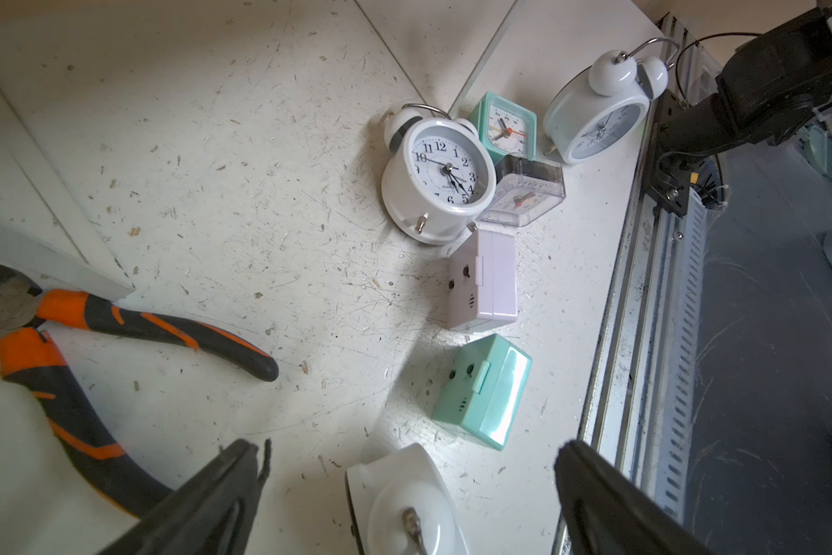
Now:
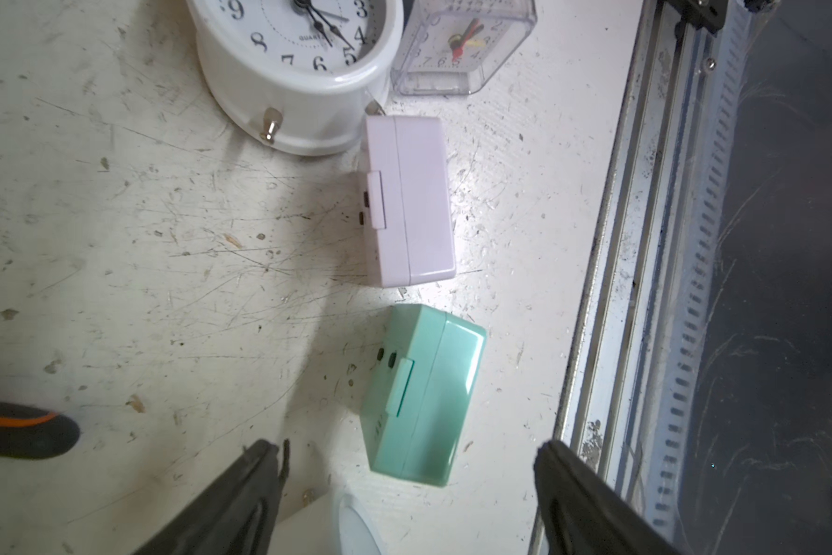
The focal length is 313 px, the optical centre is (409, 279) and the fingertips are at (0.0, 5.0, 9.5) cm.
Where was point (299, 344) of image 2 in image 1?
[401, 356]
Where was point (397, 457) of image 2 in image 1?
[476, 420]
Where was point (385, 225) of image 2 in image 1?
[482, 283]
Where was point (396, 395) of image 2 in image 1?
[479, 380]
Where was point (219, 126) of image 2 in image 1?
[380, 219]
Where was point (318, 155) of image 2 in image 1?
[431, 244]
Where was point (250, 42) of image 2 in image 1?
[423, 184]
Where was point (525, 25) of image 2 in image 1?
[559, 198]
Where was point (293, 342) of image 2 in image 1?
[397, 353]
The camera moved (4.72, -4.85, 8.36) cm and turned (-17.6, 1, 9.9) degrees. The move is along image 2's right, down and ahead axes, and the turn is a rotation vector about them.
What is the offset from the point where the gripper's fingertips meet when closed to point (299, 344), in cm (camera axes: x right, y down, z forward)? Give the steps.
Same point in image 1: (401, 356)
Lens distortion: small
Corrected for the turn = (401, 356) rotated by (17.6, -1, -9.9) degrees = (401, 259)
Parallax in x = 401 - 299 = 102 px
Pixels from centre = 401 - 409 = -8 px
Depth = (focal length * move right - pixels from centre * move ahead) / parallax = (313 * 4.72 - (-8) * 8.36) / 102 = (1477.36 - (-66.88)) / 102 = 1544.24 / 102 = 15.1 cm
Right of the camera: about -5.3 cm
Down from the camera: about 3.0 cm
From the fingertips = (right, down, depth) - fingertips = (-5.3, 3.0, 15.1) - (0.0, 5.0, 9.5) = (-5.3, -2.0, 5.6) cm
Between the fingers? no
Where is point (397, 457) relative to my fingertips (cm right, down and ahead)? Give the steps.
Same point in image 1: (476, 420)
Lens distortion: small
Corrected for the turn = (476, 420) rotated by (17.6, -1, -9.9) degrees = (479, 304)
Parallax in y = 304 - 457 = -153 px
Pixels from centre = 304 - 279 = 25 px
Depth = (focal length * move down - pixels from centre * move ahead) / parallax = (313 * (-4.85) - 25 * 8.36) / (-153) = (-1518.05 - 209) / (-153) = -1727.05 / (-153) = 11.3 cm
Right of the camera: about -0.4 cm
Down from the camera: about 6.0 cm
From the fingertips = (right, down, depth) - fingertips = (-0.4, 6.0, 11.3) - (0.0, 5.0, 9.5) = (-0.4, 1.0, 1.8) cm
Between the fingers? maybe
